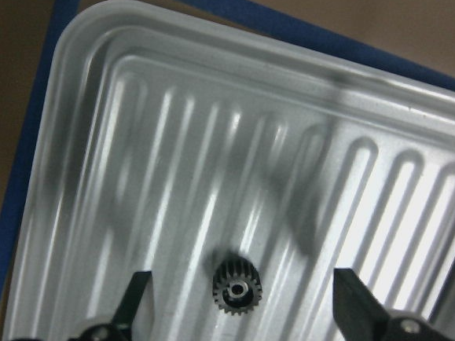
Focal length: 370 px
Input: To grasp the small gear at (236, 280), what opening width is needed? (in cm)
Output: Close to 2.1 centimetres.
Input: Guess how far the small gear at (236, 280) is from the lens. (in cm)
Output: Depth: 15.5 centimetres.
